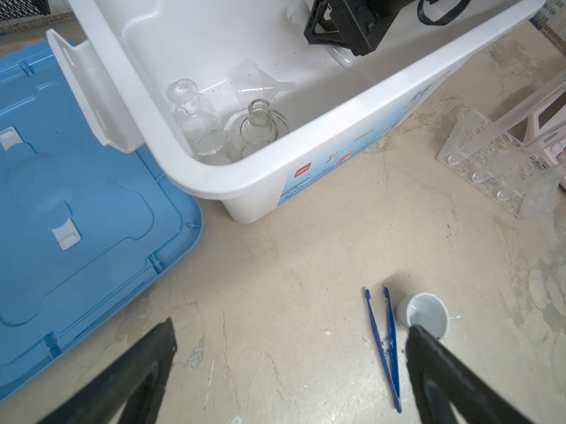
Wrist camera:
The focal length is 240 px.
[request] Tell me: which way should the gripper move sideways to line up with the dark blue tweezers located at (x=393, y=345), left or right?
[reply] Right.
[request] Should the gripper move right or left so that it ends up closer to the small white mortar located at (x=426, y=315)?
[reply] Right.
